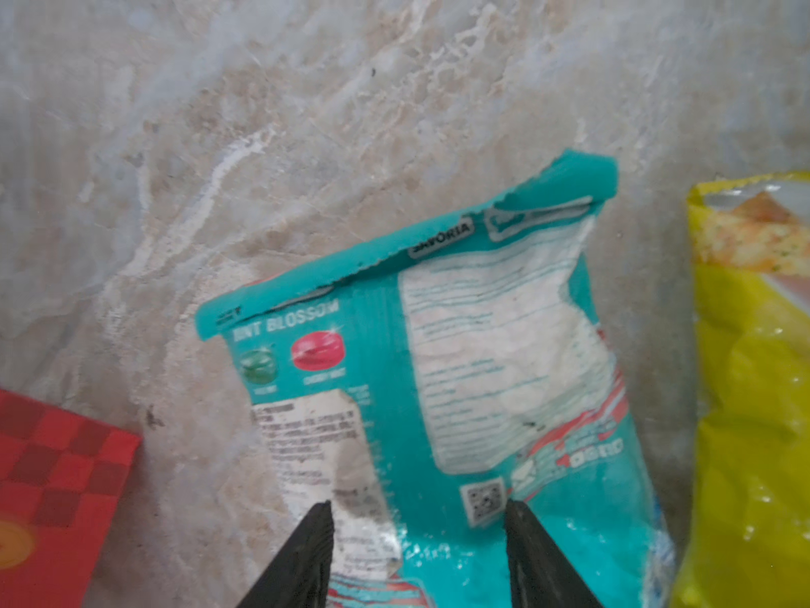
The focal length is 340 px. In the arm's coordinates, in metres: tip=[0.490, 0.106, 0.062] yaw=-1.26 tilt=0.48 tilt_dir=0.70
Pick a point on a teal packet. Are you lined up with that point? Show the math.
Teal packet: pixel (473, 368)
Where the gripper would land: (422, 513)
Error right in the picture: about 0.014 m
Error up in the picture: about 0.038 m
Picture right, in the arm's axes = (cos(yaw), sin(yaw)) = (cos(-1.26), sin(-1.26)) = (0.306, -0.952)
Picture up, in the arm's axes = (-sin(yaw), cos(yaw)) = (0.952, 0.306)
Move = error right * picture right + error up * picture up = 0.014 * (0.306, -0.952) + 0.038 * (0.952, 0.306) = (0.040, -0.002) m
Goal = tip + move = (0.490, 0.106) + (0.040, -0.002) = (0.530, 0.104) m
Length of the move = sqrt(0.040^2 + (-0.002)^2) = 0.040 m
Lined up (within 0.02 m)? 0.040 >= 0.02, so no
